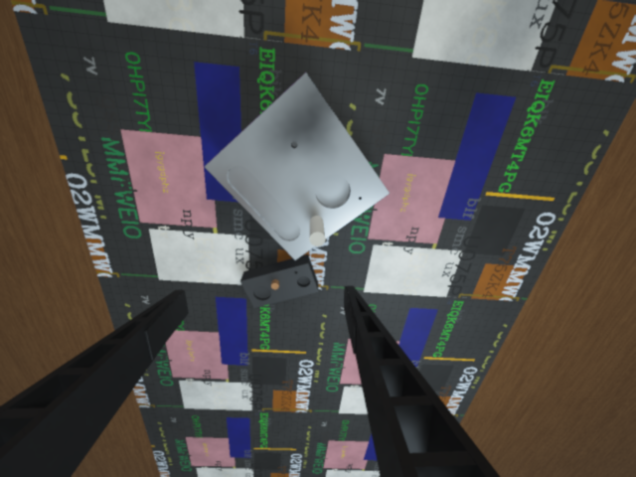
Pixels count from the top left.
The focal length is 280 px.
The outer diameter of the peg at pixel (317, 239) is 1.9 cm.
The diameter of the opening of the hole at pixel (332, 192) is 4.4 cm.
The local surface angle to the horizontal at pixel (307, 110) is 0°.
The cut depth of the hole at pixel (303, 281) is 0.7 cm.
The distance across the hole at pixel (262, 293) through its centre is 3.0 cm.
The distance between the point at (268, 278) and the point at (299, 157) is 21.6 cm.
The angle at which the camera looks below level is 63°.
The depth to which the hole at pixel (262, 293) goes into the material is 0.6 cm.
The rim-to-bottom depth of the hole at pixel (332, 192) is 1.1 cm.
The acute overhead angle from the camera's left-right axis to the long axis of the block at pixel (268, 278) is 16°.
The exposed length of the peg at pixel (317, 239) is 5.0 cm.
